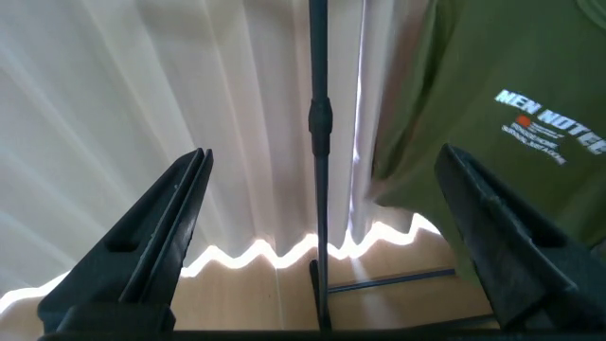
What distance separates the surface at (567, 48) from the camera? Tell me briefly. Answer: Maybe 37.9 centimetres.
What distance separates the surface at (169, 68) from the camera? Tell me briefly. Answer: Maybe 59.0 centimetres.
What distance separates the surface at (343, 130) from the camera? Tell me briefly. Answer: Maybe 76.8 centimetres.
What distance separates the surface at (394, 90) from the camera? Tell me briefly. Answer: Maybe 70.0 centimetres.
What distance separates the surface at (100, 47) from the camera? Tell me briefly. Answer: Maybe 57.7 centimetres.
